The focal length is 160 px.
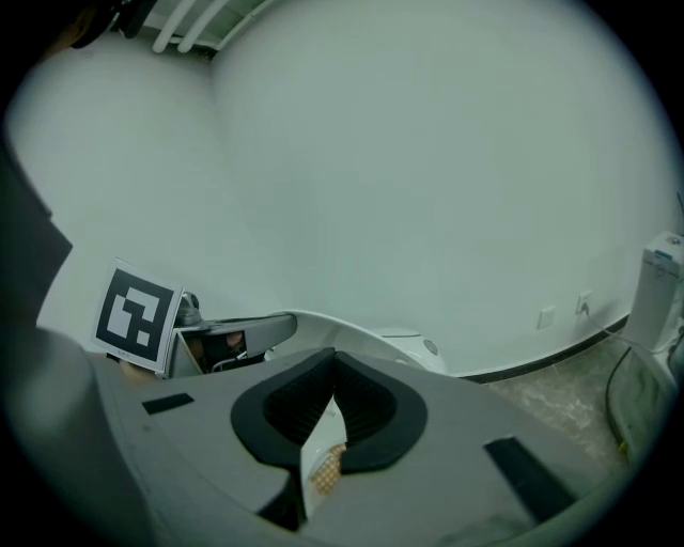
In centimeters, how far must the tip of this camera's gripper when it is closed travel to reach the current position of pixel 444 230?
49.8

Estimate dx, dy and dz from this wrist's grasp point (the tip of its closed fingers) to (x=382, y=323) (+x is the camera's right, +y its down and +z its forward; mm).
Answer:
(176, 151, 538)

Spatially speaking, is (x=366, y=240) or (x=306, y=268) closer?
(x=366, y=240)

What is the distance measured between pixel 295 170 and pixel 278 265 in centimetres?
43.1

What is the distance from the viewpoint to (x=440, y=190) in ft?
1.317

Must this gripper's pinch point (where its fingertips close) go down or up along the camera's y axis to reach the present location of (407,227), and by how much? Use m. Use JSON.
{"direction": "up", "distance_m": 0.202}

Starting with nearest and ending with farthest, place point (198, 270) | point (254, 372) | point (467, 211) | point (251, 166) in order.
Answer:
point (254, 372) < point (467, 211) < point (198, 270) < point (251, 166)

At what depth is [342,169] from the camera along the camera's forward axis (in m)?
0.489

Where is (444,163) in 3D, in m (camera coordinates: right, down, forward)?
(0.298, -0.320, 0.368)

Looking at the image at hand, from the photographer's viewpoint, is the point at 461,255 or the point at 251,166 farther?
the point at 251,166

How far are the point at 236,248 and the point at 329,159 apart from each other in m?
0.552

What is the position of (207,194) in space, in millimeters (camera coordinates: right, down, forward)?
(-593, -353, 555)

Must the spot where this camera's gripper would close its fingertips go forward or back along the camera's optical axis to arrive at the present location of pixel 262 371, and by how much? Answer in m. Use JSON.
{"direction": "back", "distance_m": 0.037}

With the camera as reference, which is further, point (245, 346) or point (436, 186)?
point (436, 186)

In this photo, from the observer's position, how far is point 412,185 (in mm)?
430

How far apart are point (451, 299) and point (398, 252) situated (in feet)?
0.836

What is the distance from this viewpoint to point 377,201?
487 millimetres

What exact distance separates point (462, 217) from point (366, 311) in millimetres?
486

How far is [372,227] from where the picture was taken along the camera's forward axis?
1.725 feet

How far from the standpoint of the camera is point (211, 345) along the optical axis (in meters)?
0.107

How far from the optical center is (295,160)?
0.535 meters

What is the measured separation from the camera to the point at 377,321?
0.648m

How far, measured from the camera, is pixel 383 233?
51.8 centimetres

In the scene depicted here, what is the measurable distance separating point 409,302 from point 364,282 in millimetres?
185

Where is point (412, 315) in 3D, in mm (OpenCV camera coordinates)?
(271, 159, 579)

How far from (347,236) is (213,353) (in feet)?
1.716

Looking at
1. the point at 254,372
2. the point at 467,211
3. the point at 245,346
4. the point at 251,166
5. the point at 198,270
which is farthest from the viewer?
the point at 251,166
